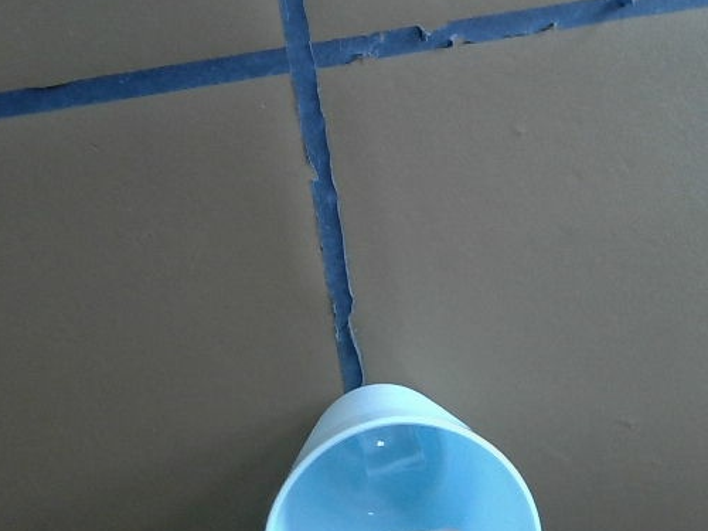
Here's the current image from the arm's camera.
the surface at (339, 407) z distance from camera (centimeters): 23.6
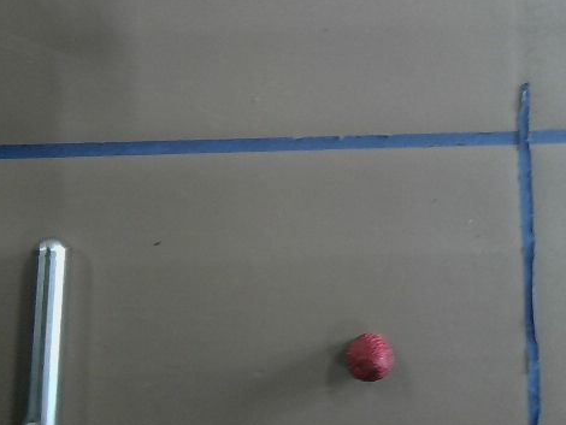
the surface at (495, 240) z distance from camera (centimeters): 40.1
